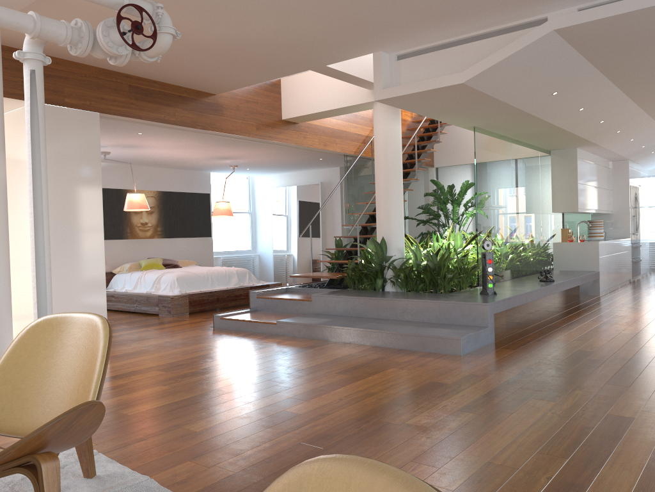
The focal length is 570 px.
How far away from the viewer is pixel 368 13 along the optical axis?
4.31 meters

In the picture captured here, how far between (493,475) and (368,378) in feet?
5.62

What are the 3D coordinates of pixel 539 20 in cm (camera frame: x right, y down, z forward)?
(168, -178, 449)

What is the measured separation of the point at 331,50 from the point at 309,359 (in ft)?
9.04

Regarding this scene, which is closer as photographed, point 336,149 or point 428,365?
point 428,365

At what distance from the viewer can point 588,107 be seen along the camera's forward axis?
21.2ft

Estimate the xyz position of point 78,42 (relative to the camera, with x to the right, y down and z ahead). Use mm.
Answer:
(-1470, -1198, 3346)

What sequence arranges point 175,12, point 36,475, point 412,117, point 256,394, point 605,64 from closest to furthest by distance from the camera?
point 36,475 → point 256,394 → point 175,12 → point 605,64 → point 412,117

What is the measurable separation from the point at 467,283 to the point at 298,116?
298 centimetres

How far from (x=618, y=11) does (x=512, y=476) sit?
332 centimetres

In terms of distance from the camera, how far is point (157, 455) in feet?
8.98

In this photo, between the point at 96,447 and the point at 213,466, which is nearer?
the point at 213,466

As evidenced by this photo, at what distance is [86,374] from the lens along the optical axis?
2230 millimetres

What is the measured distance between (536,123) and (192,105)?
3.96 meters

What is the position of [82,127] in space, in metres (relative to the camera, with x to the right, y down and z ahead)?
(-2.28, -1.11, 5.29)

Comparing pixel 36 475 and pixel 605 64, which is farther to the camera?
pixel 605 64

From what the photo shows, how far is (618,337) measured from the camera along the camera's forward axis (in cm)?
527

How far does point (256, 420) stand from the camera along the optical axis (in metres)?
3.21

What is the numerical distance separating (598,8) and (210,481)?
13.1 feet

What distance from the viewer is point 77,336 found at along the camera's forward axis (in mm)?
2362

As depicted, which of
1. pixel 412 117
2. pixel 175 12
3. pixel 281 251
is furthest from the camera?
pixel 281 251

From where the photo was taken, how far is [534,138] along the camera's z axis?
7695 millimetres

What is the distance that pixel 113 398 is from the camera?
12.3 ft
